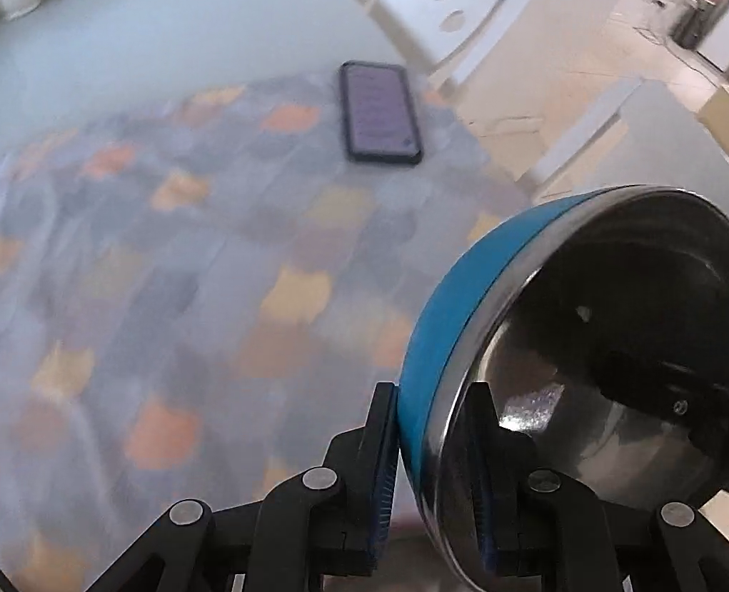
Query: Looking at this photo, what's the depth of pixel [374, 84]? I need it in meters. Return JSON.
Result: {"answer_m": 0.453}
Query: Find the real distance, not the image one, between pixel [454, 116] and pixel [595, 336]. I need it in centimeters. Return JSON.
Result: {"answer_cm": 39.7}
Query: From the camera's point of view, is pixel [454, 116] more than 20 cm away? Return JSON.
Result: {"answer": true}
